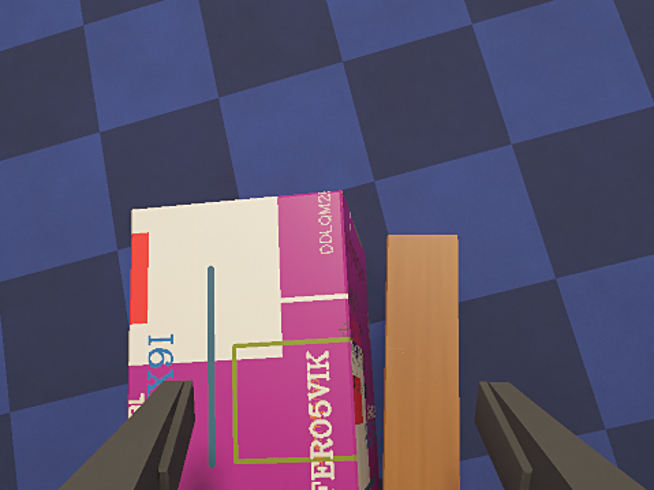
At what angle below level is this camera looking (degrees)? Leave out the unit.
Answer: 74
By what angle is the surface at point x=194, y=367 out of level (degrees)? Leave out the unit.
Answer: 0
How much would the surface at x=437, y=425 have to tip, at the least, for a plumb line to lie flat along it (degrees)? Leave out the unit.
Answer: 90
